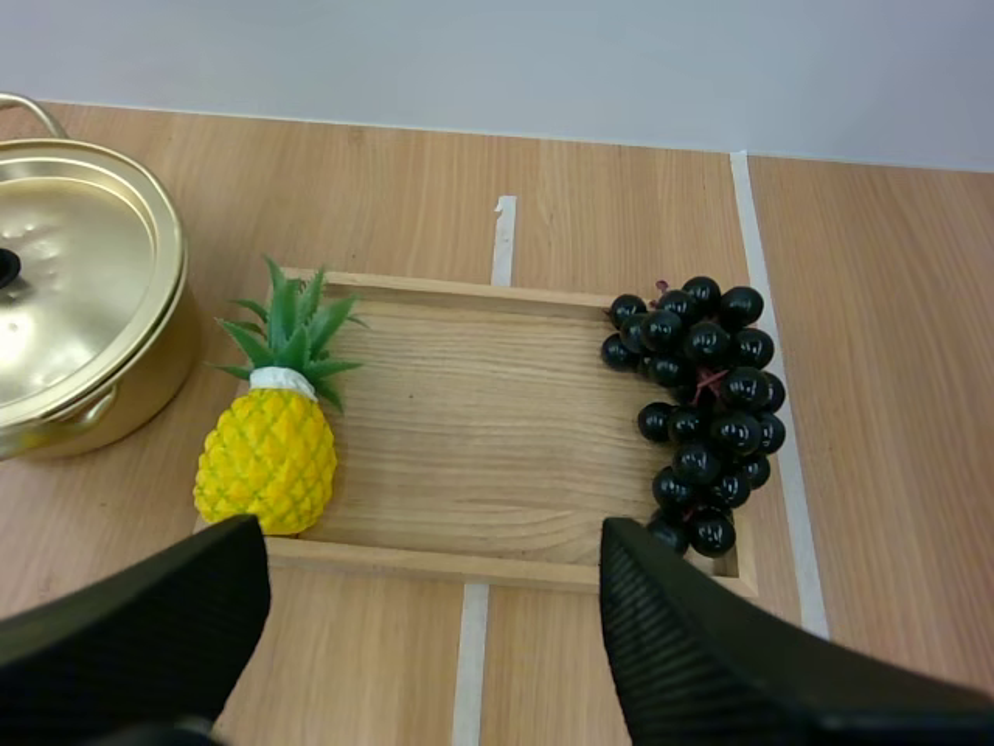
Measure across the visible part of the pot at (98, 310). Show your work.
True size ≈ 15.6 cm
Edge pixels: (100, 146), (100, 445)
Size in pixels = 445 − 146 = 299 px
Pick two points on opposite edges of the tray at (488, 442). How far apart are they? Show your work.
True size ≈ 15.9 cm
Edge pixels: (461, 579), (487, 287)
Size in pixels = √((487 − 461)² + (579 − 287)²) = 293 px
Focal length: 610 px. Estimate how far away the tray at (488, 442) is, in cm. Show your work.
Distance = focal length × true size ÷ size in pixels = 610 × 15.9 ÷ 293 = 33.1 cm
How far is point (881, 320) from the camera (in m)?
0.372
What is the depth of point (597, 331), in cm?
35.2
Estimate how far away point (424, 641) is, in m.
0.282
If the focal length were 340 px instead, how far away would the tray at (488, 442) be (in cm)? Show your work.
Distance = focal length × true size ÷ size in pixels = 340 × 15.9 ÷ 293 = 18.5 cm
